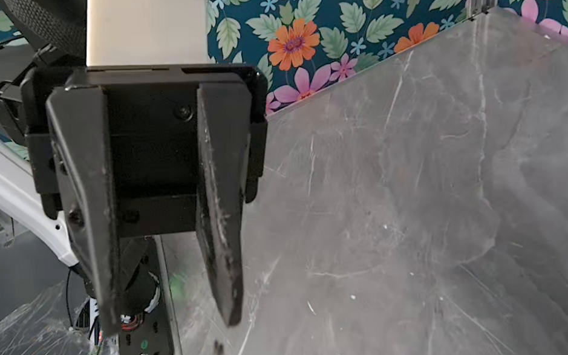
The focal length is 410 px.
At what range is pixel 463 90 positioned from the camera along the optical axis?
2.305 ft

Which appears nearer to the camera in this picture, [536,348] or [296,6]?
[536,348]

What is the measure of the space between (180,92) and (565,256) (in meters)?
0.496

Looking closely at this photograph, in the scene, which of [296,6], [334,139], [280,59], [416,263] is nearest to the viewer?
[416,263]

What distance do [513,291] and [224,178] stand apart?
0.446 metres

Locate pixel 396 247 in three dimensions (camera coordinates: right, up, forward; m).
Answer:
(0.135, -0.081, 0.547)

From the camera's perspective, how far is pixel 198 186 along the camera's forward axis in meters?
0.160

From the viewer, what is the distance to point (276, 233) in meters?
0.598

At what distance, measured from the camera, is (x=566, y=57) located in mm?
702

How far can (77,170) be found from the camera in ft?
0.405

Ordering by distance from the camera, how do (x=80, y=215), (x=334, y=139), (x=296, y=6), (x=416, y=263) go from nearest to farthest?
(x=80, y=215) < (x=416, y=263) < (x=334, y=139) < (x=296, y=6)

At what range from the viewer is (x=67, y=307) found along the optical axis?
0.575 meters

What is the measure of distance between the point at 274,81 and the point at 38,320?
578 millimetres

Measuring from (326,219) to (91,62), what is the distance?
0.476 metres

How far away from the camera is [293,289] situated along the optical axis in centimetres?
53.6

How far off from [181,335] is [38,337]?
0.228 meters

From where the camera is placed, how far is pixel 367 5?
2.632 feet

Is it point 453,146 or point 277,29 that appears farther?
point 277,29

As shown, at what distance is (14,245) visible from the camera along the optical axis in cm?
68.7

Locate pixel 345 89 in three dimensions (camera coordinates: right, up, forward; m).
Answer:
(0.107, 0.152, 0.777)

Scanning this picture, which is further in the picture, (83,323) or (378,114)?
(378,114)

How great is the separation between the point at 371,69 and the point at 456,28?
0.558 feet

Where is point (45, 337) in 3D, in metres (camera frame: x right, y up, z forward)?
(-0.349, -0.220, 0.552)
